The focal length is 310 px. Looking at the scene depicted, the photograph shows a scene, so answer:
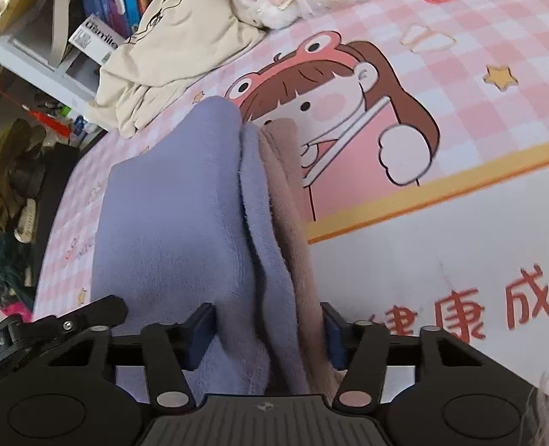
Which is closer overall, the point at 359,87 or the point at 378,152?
the point at 378,152

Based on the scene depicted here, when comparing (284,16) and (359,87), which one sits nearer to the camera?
(359,87)

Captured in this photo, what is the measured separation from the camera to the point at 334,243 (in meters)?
0.179

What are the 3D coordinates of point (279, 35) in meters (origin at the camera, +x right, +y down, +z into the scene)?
(0.008, -0.222, 0.320)

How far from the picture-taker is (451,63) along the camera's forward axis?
0.586 ft

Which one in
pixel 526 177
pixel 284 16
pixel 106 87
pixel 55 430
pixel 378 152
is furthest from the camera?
pixel 106 87

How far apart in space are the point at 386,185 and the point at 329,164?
1.78 inches

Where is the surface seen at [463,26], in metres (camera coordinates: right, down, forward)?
(0.158, -0.165, 0.183)

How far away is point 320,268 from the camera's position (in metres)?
0.176

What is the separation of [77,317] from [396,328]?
17.1cm

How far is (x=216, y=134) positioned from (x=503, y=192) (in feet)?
0.570

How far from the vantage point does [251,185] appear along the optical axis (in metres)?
0.170

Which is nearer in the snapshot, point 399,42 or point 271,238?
point 271,238

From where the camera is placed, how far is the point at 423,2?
0.218 meters

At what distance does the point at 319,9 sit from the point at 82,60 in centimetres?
49.4

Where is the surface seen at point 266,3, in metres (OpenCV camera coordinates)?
(-0.007, -0.253, 0.292)

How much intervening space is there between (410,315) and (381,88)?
16.0 centimetres

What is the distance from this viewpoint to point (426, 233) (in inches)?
5.91

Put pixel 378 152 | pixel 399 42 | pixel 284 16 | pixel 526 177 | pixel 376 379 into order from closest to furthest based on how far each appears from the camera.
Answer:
pixel 376 379 < pixel 526 177 < pixel 378 152 < pixel 399 42 < pixel 284 16

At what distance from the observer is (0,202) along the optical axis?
18.92 inches

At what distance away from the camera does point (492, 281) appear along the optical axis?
120 millimetres

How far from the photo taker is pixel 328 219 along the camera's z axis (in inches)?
7.38

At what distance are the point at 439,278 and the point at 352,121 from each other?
4.89 inches
